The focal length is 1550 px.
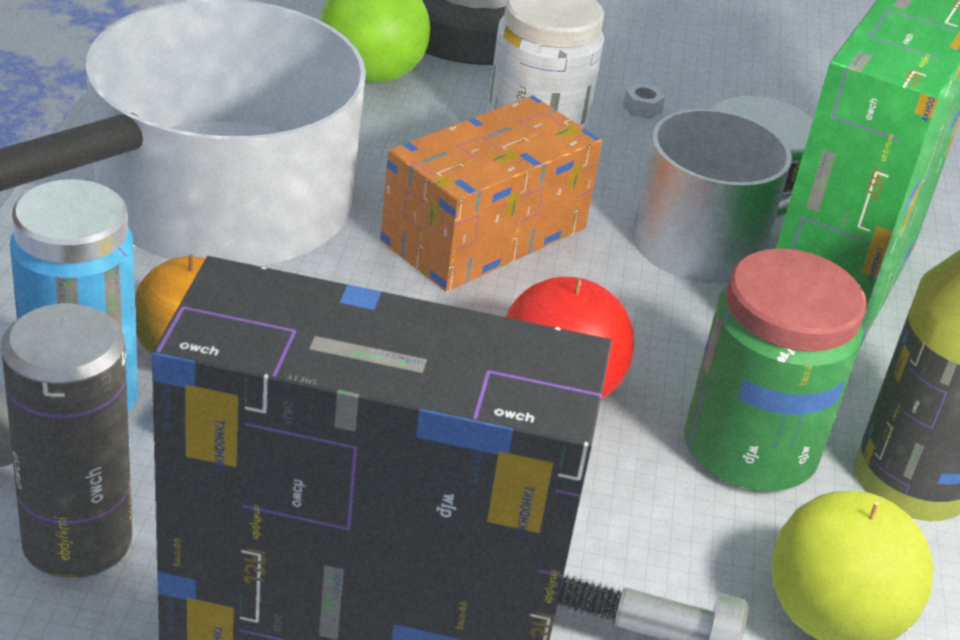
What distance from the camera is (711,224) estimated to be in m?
0.97

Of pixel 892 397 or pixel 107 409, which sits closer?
pixel 107 409

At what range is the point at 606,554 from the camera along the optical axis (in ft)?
2.63

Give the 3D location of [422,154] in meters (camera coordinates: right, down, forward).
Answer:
(-0.035, -0.101, 0.948)

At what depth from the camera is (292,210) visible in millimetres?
943

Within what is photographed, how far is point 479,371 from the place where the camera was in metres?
0.56

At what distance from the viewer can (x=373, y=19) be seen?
3.587 feet

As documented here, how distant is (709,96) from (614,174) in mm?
147

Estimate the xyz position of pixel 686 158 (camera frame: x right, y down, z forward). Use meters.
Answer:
(0.138, -0.108, 1.038)

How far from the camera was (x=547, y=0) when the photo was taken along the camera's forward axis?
3.432ft

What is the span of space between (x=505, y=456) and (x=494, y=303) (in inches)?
16.14

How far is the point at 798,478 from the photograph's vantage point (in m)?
0.84

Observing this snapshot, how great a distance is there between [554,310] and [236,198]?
0.21m

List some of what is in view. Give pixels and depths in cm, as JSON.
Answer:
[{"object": "pot", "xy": [217, 94], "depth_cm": 106.0}]

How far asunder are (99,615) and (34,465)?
0.277ft

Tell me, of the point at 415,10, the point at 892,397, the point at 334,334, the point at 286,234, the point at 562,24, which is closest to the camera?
the point at 334,334

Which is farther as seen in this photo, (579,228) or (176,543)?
(579,228)

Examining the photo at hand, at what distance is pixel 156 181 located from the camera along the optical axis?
3.013 ft
